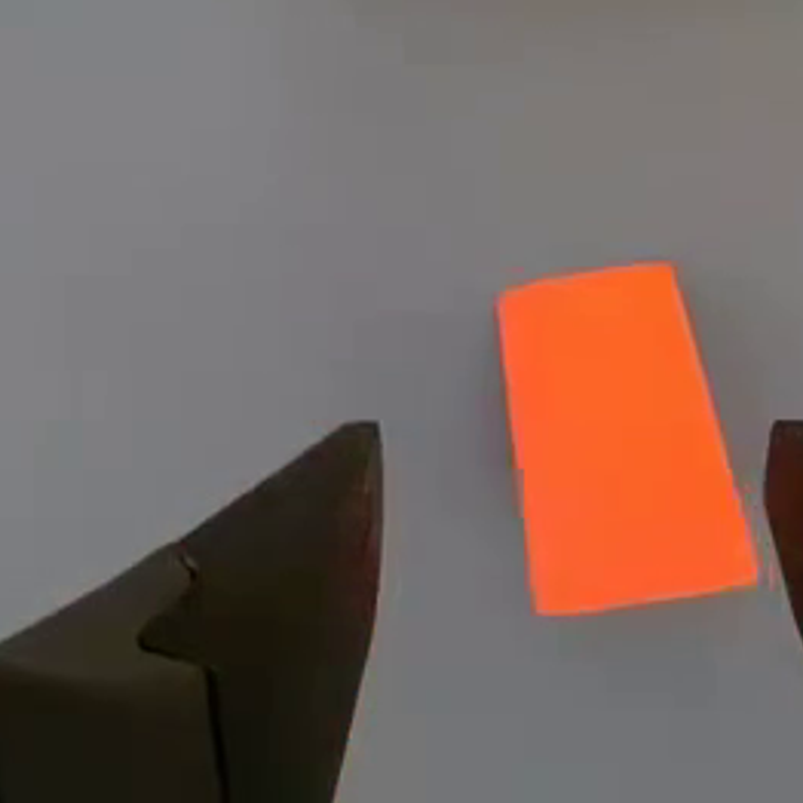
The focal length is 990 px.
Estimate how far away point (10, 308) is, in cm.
17.6
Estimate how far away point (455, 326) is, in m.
0.17
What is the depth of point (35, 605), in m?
0.18
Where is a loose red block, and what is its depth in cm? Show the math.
Location: (623, 436)
Edges: (512, 455), (718, 421)
Size in pixels = √((718 - 512)² + (455 - 421)²) = 209 px
True size ≈ 2.9 cm
Depth = focal length × true size / size in pixels = 990 × 2.9 / 209 = 13.7 cm
